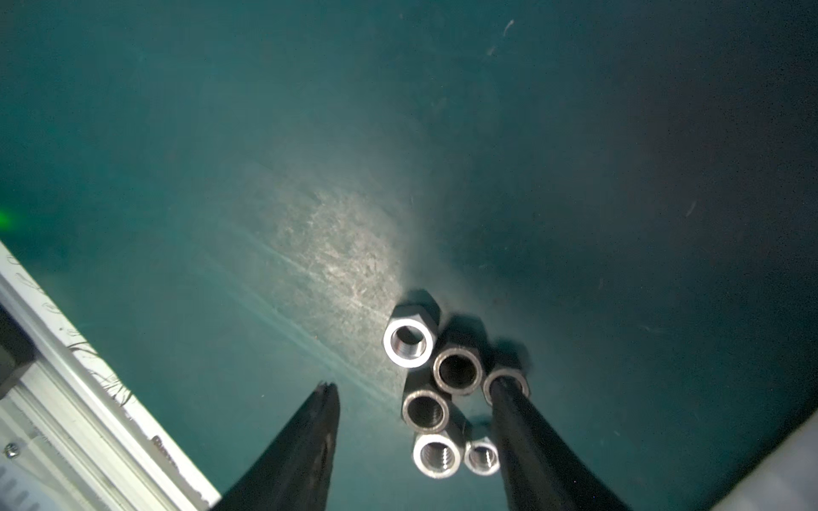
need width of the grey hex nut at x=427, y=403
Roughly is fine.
1 in
